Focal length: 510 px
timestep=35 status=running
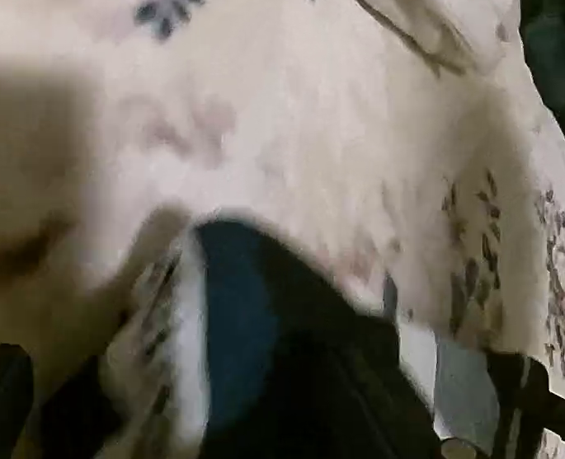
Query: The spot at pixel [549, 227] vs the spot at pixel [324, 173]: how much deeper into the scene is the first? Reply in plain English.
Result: Approximately 26.9 centimetres.
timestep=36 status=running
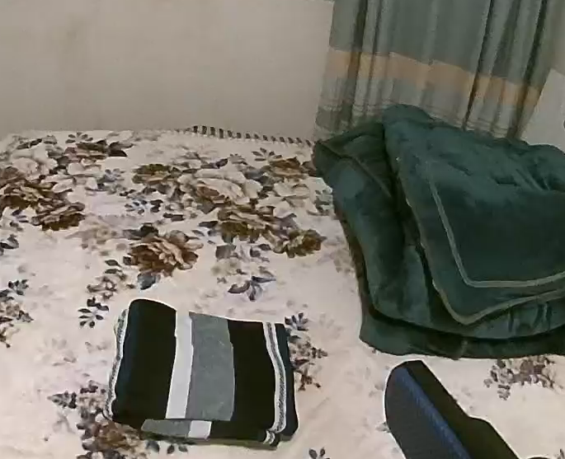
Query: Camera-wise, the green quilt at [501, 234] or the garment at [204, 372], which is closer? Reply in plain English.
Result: The garment, I think.
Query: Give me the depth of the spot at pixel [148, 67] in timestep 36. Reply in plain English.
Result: 168.8 centimetres, roughly.
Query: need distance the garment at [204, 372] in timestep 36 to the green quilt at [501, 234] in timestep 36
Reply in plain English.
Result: 61.1 centimetres or so.
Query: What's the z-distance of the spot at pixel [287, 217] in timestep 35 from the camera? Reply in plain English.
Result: Roughly 19.1 centimetres.
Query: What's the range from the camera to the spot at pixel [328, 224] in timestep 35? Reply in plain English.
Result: Somewhere near 20.9 centimetres.
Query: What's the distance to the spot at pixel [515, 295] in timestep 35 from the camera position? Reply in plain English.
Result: The depth is 37.8 centimetres.
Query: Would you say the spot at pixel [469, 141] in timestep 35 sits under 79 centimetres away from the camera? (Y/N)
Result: Y
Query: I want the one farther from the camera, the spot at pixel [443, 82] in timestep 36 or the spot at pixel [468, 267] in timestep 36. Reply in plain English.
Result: Probably the spot at pixel [443, 82] in timestep 36.
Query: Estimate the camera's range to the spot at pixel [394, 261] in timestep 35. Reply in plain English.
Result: The spot at pixel [394, 261] in timestep 35 sits about 24.1 centimetres away.
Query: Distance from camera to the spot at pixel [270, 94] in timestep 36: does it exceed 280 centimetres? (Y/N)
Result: N
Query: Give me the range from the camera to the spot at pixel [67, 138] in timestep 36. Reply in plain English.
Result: 147.2 centimetres from the camera.
